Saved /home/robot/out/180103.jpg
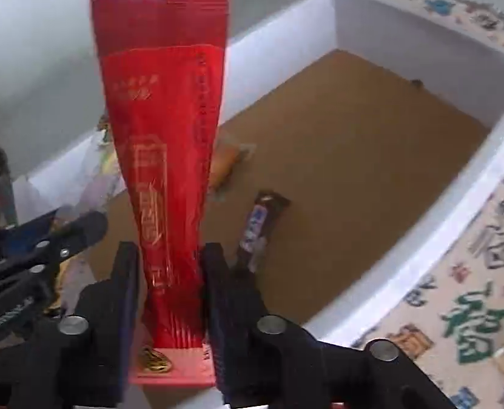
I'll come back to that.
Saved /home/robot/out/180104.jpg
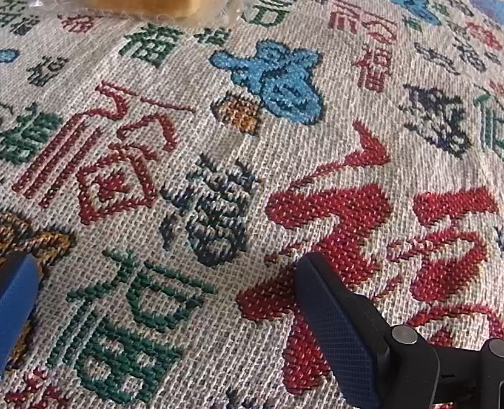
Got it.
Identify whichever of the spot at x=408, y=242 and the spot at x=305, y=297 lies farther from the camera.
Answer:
spot at x=408, y=242
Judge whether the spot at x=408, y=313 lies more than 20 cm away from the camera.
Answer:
no
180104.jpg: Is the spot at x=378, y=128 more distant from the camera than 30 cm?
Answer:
no
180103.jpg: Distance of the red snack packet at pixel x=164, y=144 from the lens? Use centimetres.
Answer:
9.1
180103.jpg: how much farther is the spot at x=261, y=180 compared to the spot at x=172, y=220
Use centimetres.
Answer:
30.5
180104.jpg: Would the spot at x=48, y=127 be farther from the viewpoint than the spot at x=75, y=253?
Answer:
yes
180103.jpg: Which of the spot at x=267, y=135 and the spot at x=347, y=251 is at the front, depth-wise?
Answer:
spot at x=347, y=251
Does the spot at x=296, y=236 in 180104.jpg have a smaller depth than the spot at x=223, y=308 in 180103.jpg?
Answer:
no
